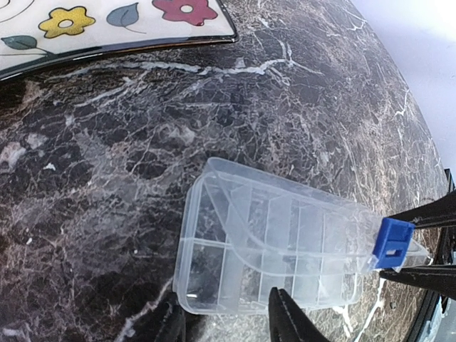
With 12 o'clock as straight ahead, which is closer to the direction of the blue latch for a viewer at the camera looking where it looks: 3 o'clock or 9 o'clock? 3 o'clock
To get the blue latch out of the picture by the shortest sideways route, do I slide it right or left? Right
